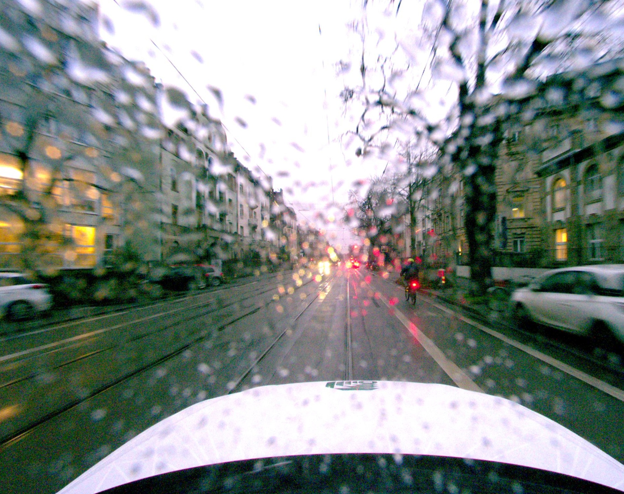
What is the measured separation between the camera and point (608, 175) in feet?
53.6

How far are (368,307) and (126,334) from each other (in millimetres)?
6631

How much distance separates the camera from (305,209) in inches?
1927

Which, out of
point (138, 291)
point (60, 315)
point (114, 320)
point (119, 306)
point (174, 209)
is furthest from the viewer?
point (174, 209)

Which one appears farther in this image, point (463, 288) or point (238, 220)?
point (238, 220)

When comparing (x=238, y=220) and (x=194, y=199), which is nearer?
(x=194, y=199)

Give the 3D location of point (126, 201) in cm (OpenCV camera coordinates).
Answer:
(-1650, -394, 3084)

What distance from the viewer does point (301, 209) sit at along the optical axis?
48853 mm

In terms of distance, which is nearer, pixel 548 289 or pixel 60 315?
pixel 548 289

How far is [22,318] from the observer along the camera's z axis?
1038 centimetres

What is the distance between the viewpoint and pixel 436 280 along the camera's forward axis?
17133 mm

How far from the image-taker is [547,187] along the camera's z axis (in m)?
21.8

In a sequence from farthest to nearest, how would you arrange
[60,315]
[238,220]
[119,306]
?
[238,220], [119,306], [60,315]

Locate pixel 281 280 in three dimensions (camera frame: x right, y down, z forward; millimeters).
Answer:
(-2517, 2916, 27902)

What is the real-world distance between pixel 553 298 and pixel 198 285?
19.1 metres

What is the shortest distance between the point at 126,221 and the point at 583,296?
33.5m

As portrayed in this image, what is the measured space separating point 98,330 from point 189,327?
7.01 ft

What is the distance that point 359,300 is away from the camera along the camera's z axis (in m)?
12.3

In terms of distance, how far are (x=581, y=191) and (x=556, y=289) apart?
18.2 meters

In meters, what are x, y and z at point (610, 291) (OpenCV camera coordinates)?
(4.90, 0.71, 4.64)

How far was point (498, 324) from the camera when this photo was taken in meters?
7.24

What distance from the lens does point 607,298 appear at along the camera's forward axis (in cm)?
462

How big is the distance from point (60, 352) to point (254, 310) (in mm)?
5128
